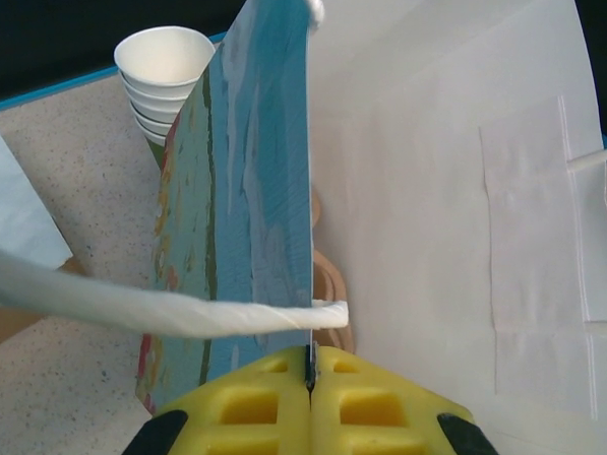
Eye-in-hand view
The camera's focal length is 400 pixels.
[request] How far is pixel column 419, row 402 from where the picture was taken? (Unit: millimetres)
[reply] Approximately 65 mm.
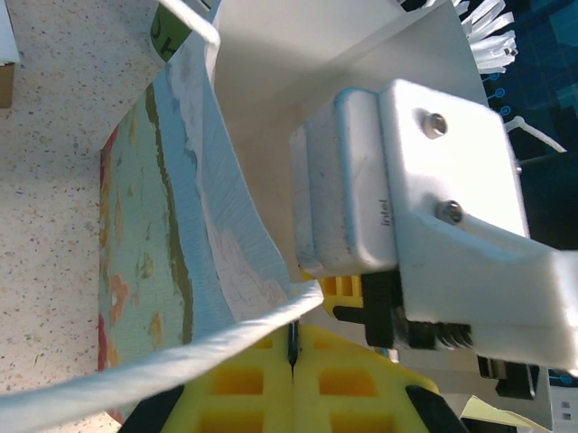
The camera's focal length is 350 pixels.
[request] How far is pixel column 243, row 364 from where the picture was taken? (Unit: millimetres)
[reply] Approximately 70 mm.
